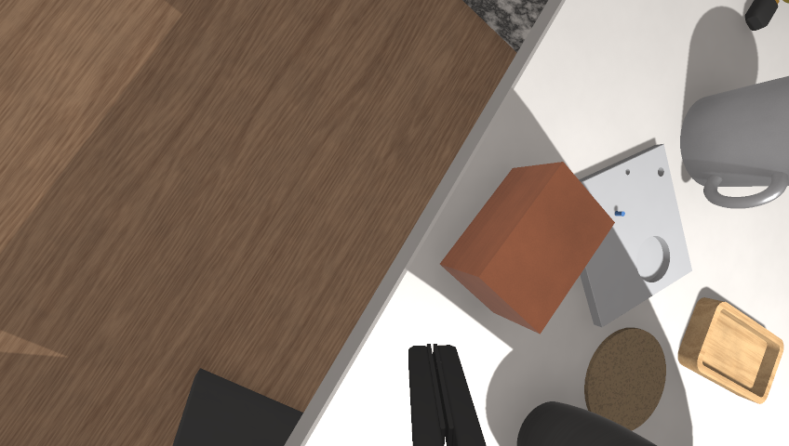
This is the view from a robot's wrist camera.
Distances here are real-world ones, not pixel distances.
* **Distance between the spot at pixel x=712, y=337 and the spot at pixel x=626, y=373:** 4.5 in
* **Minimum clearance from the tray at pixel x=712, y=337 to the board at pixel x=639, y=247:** 1.6 in
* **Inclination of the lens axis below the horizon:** 70 degrees
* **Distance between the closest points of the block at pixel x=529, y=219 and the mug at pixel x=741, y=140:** 5.6 in
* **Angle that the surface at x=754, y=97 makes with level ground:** 89 degrees
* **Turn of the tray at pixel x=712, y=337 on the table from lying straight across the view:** 27 degrees
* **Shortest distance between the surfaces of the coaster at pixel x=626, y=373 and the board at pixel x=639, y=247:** 0.7 in
